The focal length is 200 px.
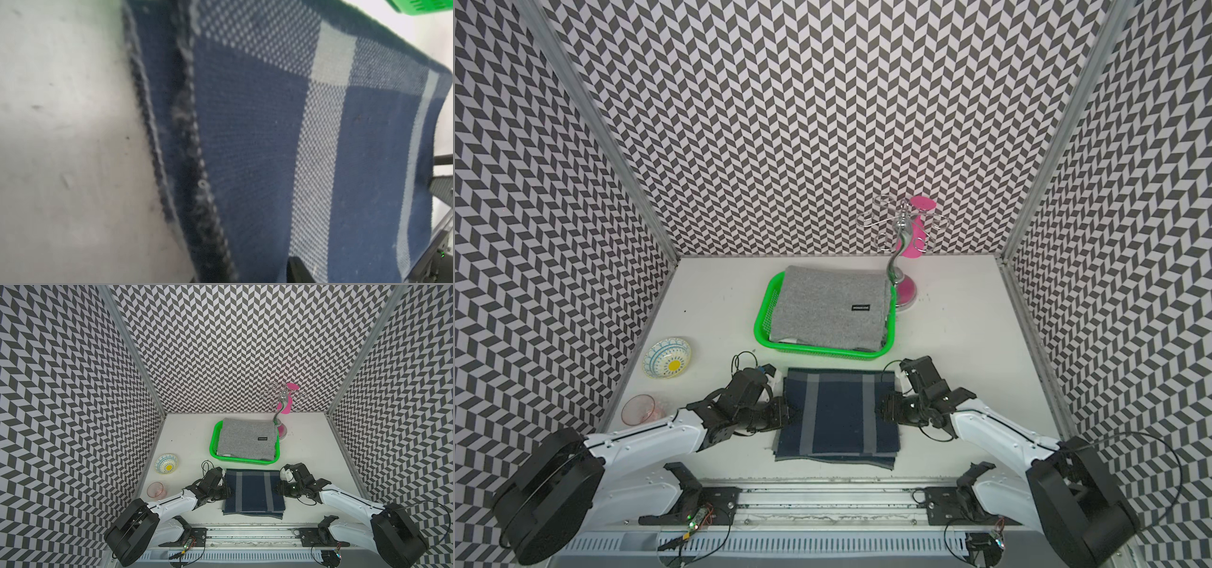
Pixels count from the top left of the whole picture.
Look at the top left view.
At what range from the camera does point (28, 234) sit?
0.06 metres

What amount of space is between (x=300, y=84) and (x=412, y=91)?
139mm

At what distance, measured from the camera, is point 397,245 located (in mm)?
176

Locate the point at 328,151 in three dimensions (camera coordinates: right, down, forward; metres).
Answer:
(0.055, 0.005, 0.106)

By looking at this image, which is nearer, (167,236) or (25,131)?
(25,131)

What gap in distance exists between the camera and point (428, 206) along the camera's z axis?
21.4 cm

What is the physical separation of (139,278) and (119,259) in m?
0.01

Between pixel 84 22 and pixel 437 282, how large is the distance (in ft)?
1.60

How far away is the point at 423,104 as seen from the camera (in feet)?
0.56

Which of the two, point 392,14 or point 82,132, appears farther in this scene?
point 392,14

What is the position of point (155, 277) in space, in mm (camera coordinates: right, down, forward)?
(-28, 51, 82)

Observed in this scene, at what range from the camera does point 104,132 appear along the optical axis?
0.07 metres

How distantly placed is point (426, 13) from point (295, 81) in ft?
0.52

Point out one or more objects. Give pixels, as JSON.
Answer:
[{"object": "cloth", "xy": [264, 142]}]

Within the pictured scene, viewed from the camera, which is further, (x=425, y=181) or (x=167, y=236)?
(x=425, y=181)

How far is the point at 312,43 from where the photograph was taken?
82mm

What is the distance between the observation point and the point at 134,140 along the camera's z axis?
0.07 metres

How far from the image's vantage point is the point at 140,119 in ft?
0.24
